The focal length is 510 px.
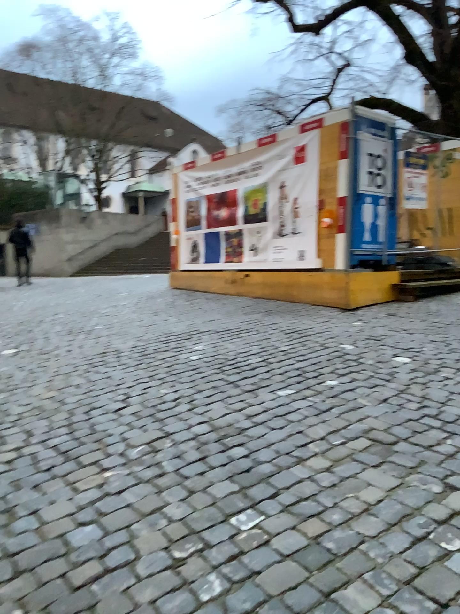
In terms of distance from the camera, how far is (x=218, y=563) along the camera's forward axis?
6.31 ft

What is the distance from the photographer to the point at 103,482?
2553mm

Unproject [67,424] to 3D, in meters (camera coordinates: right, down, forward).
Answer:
(-1.05, 0.81, 3.30)

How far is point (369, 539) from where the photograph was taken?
202cm

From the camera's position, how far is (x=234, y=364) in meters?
4.50

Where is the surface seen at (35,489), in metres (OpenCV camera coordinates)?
(-0.96, 0.93, 2.52)

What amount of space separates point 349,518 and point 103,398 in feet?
7.07

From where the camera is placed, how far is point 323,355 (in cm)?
472

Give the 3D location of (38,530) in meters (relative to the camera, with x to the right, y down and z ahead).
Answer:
(-0.82, 0.98, 2.18)

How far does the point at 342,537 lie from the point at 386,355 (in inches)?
109

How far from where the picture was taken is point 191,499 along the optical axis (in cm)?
237

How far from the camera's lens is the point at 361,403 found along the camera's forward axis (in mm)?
3484

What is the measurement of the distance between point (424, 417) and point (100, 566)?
2153 mm

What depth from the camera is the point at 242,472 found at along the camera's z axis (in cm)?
259

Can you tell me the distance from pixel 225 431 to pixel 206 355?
1775 mm

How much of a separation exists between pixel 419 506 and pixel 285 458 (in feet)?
2.40

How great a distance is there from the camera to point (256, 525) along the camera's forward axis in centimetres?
215
